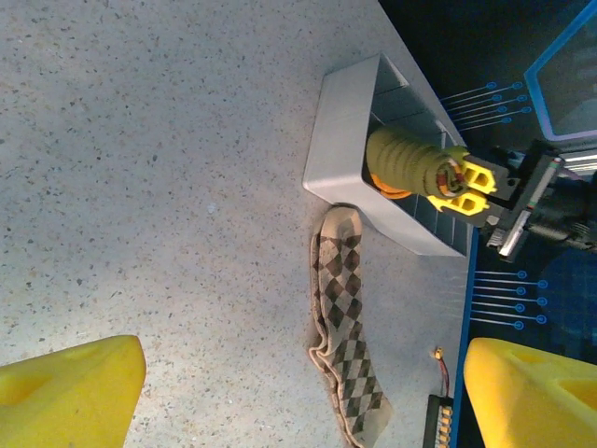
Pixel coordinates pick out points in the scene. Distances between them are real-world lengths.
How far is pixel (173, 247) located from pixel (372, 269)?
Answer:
0.301 metres.
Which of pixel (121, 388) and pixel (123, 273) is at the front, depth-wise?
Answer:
Pixel (121, 388).
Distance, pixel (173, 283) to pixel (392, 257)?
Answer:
0.356 metres.
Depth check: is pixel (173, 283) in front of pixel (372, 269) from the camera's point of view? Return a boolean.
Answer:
True
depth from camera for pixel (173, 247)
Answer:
0.293 metres.
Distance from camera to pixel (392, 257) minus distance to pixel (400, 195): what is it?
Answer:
0.163 metres.
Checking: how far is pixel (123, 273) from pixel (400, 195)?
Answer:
0.276 metres.
